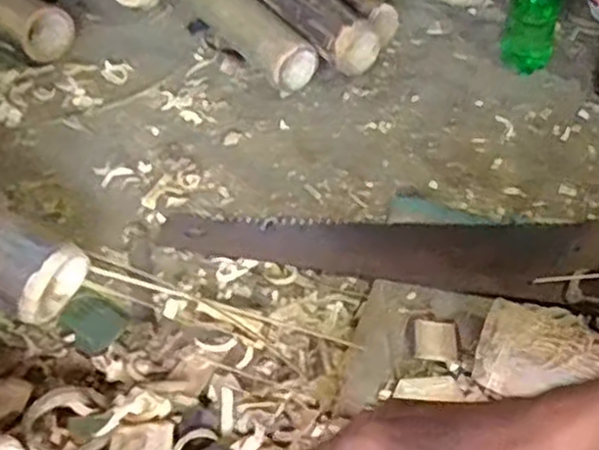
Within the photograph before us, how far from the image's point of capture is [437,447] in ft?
1.108

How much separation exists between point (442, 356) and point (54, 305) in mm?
315

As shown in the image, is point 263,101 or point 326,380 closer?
point 326,380

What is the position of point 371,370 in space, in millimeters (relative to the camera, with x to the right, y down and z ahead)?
(56, 111, 559)

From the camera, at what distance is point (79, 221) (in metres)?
0.709

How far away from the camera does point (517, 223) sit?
65.5 cm

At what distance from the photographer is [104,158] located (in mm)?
760

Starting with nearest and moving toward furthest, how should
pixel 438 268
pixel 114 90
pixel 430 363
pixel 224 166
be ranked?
1. pixel 430 363
2. pixel 438 268
3. pixel 224 166
4. pixel 114 90

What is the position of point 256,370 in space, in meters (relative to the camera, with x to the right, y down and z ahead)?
(-0.029, 0.113, 0.587)

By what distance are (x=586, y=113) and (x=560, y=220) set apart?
0.503 ft

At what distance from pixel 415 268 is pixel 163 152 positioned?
0.922ft

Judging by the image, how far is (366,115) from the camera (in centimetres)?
77.0

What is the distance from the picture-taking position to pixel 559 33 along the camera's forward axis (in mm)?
838

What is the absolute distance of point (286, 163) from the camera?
736mm

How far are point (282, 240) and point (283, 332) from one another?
9.7 cm

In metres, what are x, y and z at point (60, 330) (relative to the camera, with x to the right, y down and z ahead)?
(-0.181, 0.085, 0.632)

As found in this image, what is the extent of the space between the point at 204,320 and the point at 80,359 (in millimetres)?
94

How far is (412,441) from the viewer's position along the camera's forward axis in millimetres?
342

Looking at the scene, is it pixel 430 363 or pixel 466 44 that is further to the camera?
pixel 466 44

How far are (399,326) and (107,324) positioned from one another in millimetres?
232

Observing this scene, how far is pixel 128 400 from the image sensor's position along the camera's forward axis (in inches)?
22.73

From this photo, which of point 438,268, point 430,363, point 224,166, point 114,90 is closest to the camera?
point 430,363

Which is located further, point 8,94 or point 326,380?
point 8,94
